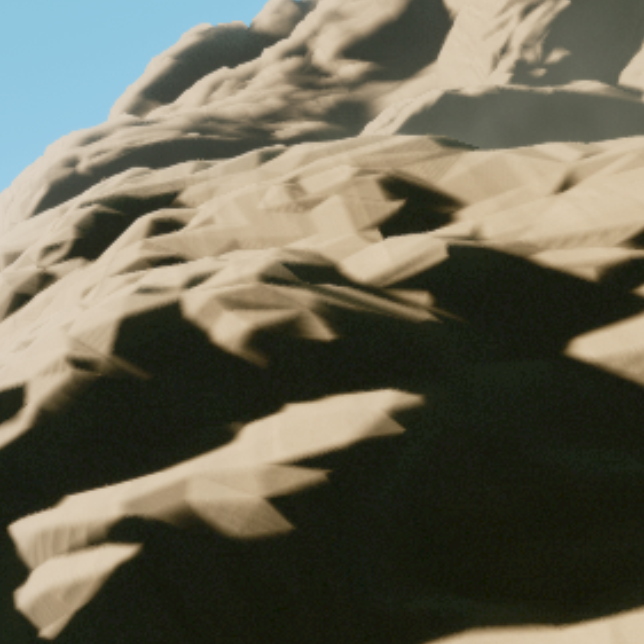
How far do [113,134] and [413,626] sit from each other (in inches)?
2615

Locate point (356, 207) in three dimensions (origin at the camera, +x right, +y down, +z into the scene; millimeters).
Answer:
(597, -2273, 14602)

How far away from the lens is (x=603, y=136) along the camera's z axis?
60.0 m

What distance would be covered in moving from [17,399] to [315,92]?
2829 inches

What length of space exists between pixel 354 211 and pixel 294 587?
314 inches

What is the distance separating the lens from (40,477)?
10.5 metres

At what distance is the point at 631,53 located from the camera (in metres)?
62.9

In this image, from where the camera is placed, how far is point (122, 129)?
68081 millimetres

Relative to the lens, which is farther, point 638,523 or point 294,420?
point 294,420

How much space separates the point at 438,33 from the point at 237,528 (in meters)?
80.2

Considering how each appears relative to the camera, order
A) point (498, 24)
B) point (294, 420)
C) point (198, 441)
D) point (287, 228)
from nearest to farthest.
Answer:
1. point (294, 420)
2. point (198, 441)
3. point (287, 228)
4. point (498, 24)

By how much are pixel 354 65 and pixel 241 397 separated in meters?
74.6

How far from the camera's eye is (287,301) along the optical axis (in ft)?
35.6

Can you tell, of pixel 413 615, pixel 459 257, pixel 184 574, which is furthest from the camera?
pixel 459 257

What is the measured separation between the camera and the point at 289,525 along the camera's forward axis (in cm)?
848

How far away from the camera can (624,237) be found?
1167cm

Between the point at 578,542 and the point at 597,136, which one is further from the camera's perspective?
the point at 597,136

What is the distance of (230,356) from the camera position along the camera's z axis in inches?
406

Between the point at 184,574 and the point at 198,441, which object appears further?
the point at 198,441

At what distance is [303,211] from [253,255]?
234 cm

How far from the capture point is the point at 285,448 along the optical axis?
8872 millimetres

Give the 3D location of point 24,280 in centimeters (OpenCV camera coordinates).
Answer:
(-744, -103, 1737)

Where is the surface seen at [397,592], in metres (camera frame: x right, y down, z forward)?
(0.78, 2.98, 8.40)
